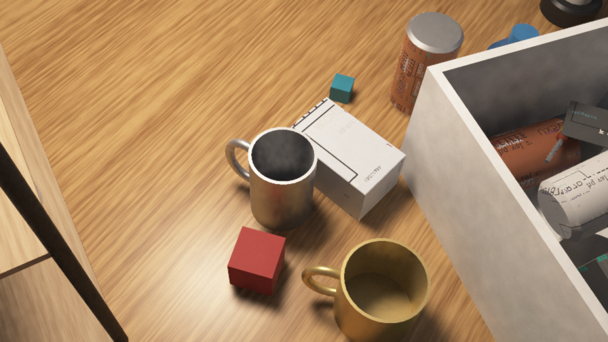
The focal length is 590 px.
How much extra distance from the camera does the spot at pixel [495, 37] have compared with the can at pixel [421, 52]?
~0.181 metres

How much extra distance from the camera does the spot at pixel [533, 118] have compared with the spot at pixel [276, 182]?
~0.157 metres

How much extra distance from the camera does the box at pixel [350, 159] have compared with the spot at pixel [584, 332]?
~0.183 metres

